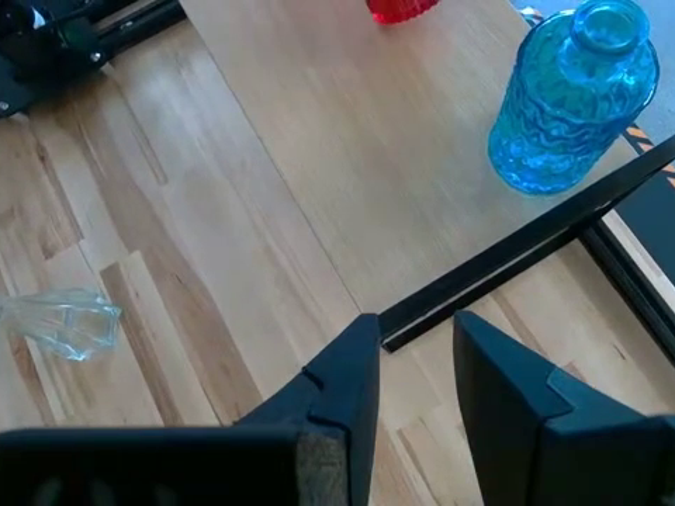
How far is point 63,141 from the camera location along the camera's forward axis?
50.9cm

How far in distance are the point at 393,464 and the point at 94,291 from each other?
324 millimetres

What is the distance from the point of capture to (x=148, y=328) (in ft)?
1.454

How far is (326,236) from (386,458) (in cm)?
21.4

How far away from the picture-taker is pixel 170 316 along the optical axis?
443 millimetres

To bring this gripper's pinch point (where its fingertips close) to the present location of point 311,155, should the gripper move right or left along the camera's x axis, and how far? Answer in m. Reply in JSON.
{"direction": "left", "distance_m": 0.035}

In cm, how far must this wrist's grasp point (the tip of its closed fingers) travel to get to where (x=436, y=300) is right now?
13.0

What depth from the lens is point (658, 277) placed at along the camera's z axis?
0.377 metres

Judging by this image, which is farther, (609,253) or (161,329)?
(161,329)

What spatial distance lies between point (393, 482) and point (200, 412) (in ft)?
0.589

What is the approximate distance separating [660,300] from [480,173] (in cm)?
22.2

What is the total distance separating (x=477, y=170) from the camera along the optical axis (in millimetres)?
281

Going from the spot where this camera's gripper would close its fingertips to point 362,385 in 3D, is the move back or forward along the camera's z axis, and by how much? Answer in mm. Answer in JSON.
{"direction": "back", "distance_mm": 39}

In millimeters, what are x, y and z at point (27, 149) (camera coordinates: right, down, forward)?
(-330, -111, 512)

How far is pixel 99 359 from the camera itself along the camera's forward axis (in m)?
0.443

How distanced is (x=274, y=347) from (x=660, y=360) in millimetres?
336

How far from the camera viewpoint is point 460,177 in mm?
282

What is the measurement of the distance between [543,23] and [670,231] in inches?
49.33

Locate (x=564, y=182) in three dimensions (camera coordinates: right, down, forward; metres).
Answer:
(0.129, -0.040, 0.250)

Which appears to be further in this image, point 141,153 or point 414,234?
point 141,153

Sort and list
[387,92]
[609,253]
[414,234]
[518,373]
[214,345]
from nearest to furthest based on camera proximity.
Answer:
[518,373]
[414,234]
[387,92]
[609,253]
[214,345]

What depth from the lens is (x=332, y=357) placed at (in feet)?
0.260

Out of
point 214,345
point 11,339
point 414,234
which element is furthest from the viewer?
point 11,339

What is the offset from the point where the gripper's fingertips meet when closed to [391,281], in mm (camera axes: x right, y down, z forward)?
(14, -2, 164)

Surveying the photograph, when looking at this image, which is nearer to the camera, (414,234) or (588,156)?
(588,156)

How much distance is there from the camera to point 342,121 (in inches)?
11.95

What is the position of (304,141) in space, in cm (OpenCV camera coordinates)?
(-2.1, -7.4, 30.4)
